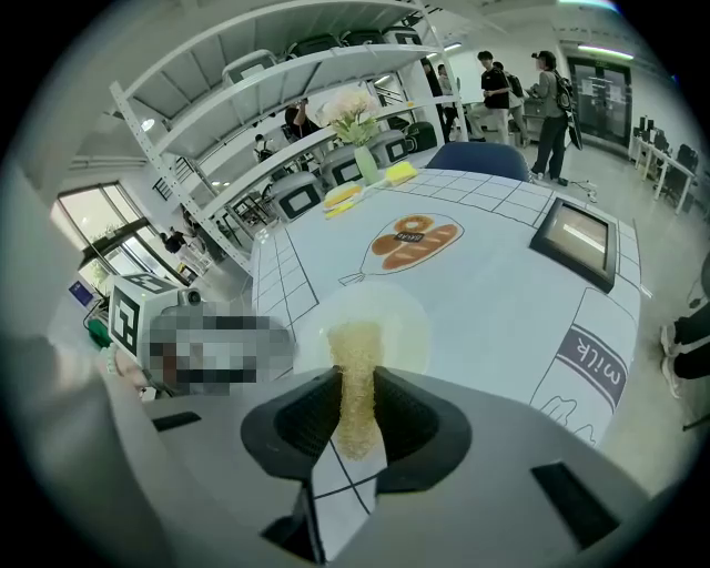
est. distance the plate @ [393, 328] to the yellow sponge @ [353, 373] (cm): 8.0
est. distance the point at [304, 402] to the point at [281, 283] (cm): 30.3
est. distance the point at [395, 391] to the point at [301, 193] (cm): 109.5
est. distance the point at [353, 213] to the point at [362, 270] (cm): 22.2
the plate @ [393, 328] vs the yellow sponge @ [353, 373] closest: yellow sponge
